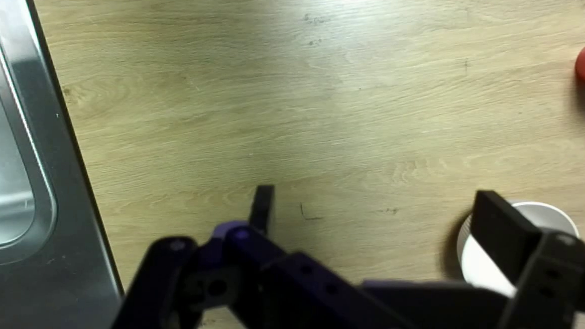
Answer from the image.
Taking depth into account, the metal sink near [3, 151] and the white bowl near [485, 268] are 66.9 centimeters apart.
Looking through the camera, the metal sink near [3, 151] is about 49.0 centimeters away.
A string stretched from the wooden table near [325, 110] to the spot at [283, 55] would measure 8.7 centimeters.
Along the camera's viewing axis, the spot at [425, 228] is 51.7 centimeters out.
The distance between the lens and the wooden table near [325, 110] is 47.5 centimeters.
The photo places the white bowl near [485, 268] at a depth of 51.0 centimeters.
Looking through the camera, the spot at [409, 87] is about 46.7 centimeters away.
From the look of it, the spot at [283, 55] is 45.8 centimeters from the camera.
